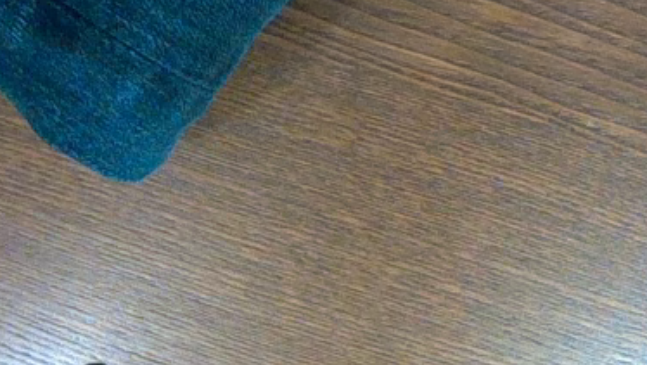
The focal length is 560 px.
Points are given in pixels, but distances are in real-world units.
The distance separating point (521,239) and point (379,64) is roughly 6.6 cm.
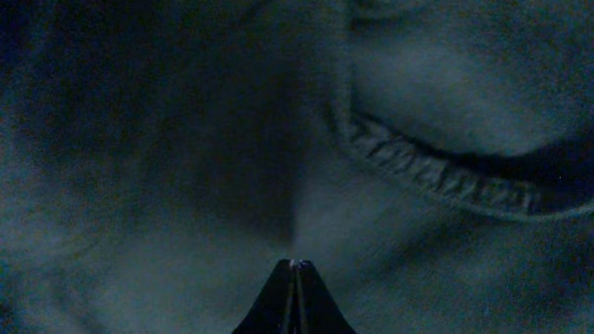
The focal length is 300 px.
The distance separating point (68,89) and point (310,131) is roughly 8.6 cm.
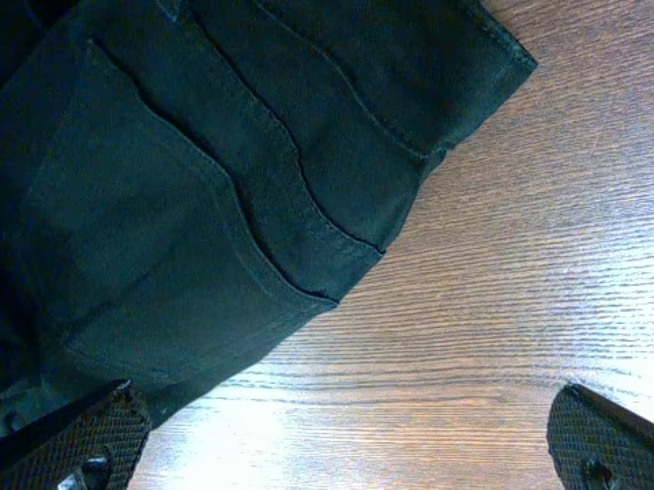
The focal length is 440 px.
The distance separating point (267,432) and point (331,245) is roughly 15.5 cm.
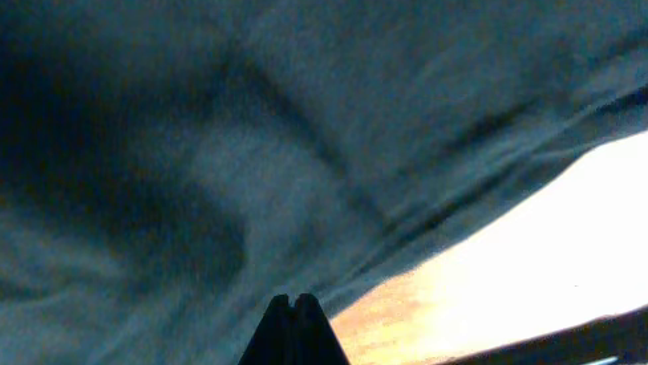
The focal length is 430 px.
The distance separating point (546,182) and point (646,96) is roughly 3.6 cm.
